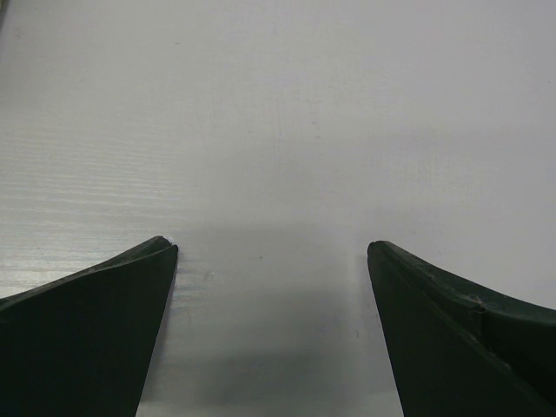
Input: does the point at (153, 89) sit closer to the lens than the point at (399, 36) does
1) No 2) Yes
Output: 2) Yes
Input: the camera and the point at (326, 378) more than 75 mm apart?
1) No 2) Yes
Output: 2) Yes
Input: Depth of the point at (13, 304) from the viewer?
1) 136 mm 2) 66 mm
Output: 2) 66 mm
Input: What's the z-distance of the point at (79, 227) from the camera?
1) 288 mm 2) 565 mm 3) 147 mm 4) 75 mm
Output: 3) 147 mm
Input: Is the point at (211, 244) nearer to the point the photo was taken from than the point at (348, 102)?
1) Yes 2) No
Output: 1) Yes
